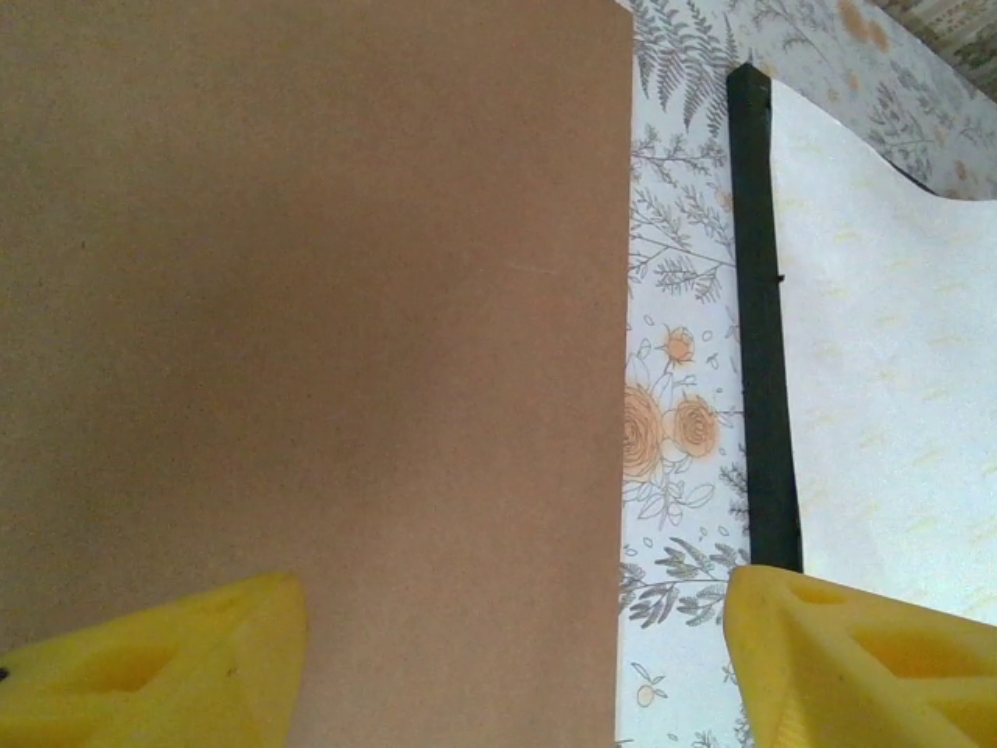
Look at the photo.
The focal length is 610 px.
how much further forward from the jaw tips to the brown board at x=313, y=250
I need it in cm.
roughly 12.7 cm
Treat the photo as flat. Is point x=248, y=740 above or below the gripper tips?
below
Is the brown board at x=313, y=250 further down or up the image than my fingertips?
up
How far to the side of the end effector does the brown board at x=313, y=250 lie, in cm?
left: 6.5 cm
